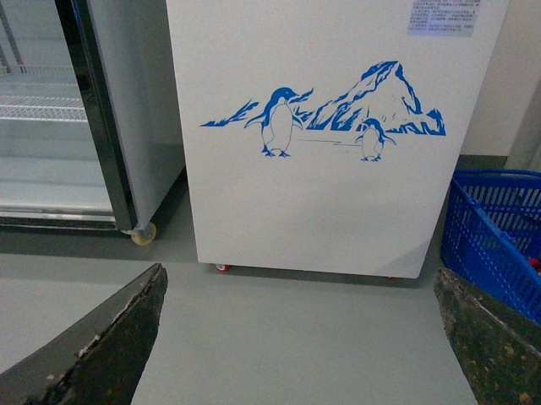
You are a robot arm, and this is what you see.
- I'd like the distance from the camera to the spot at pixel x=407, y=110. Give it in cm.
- 55.3 centimeters
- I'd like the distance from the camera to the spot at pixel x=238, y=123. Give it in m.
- 0.594 meters
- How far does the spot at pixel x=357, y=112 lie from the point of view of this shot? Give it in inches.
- 22.2 inches
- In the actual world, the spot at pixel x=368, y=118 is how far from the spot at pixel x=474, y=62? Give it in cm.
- 17.2 centimeters
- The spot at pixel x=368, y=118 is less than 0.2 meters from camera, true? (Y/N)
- N
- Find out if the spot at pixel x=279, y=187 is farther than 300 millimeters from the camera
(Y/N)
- Y
